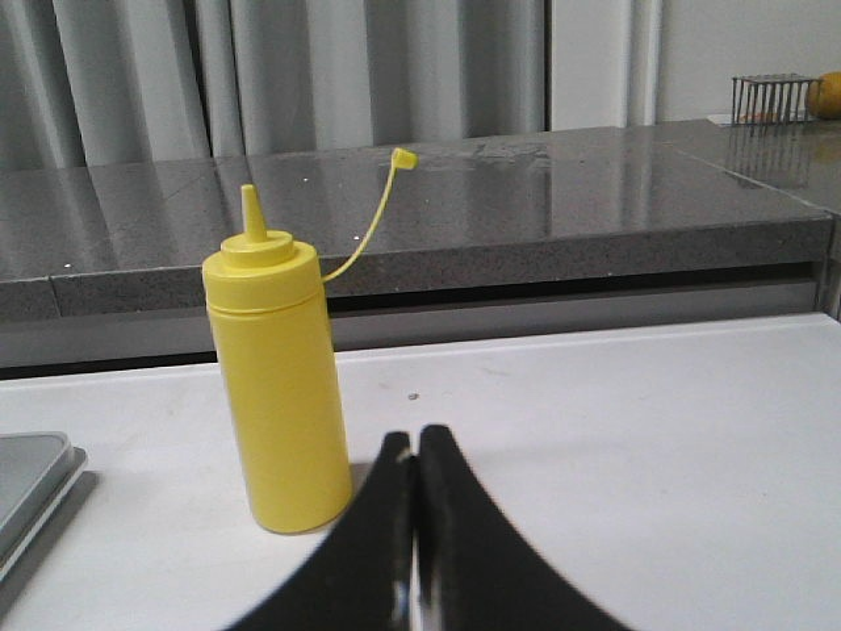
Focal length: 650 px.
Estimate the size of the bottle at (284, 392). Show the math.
True span ~ 20.0 cm
Opposite edges: (243, 185), (311, 527)
Span in pixels = sqrt((311 - 243)**2 + (527 - 185)**2) = 349 px
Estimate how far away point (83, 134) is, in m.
1.12
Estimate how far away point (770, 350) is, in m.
0.54
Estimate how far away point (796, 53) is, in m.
1.10
